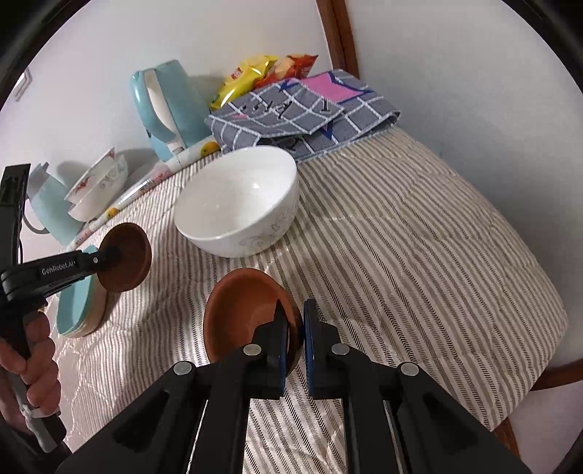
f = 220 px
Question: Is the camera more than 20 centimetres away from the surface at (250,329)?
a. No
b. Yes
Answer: a

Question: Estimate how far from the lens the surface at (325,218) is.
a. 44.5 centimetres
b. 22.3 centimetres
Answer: b

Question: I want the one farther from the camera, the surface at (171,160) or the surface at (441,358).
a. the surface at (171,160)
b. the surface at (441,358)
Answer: a

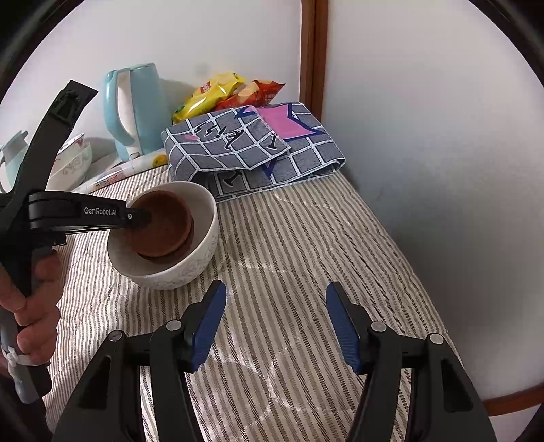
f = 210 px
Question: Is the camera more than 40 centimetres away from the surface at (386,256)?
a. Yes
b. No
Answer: b

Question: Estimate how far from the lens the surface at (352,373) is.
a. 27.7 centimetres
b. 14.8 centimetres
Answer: b

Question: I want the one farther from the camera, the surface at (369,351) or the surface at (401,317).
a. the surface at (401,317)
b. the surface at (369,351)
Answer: a

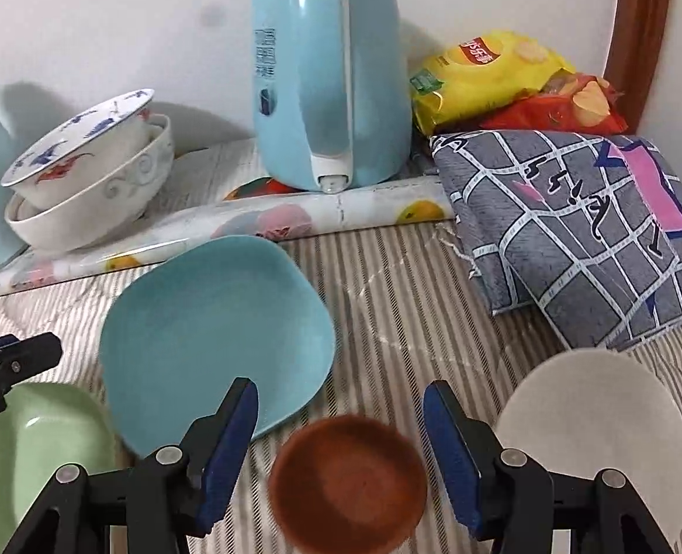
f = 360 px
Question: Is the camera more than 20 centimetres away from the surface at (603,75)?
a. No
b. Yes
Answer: b

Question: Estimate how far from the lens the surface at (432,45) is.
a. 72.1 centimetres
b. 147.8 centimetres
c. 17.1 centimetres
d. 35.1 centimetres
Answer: d

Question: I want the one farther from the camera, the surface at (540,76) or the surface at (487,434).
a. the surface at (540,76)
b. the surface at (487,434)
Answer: a

